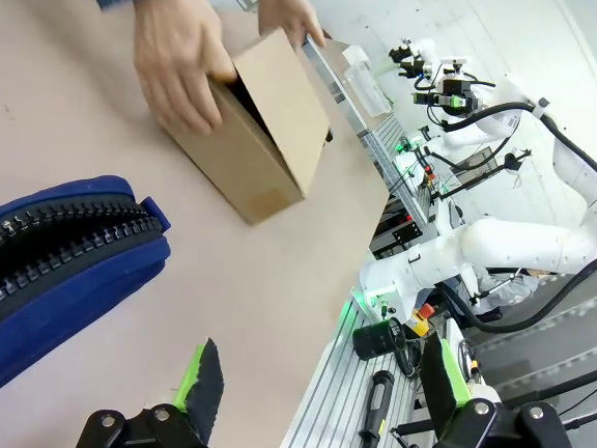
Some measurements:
<question>The point at (445, 220) closer than 400 cm to the lens?
(a) Yes
(b) No</question>
<answer>a</answer>
<question>Can you measure the point at (445, 220) to the point at (340, 135)?
(a) 75 cm
(b) 294 cm
(c) 148 cm</question>
<answer>c</answer>
<question>Estimate the camera's range to the point at (27, 73).
(a) 29 cm
(b) 46 cm
(c) 73 cm</question>
<answer>a</answer>
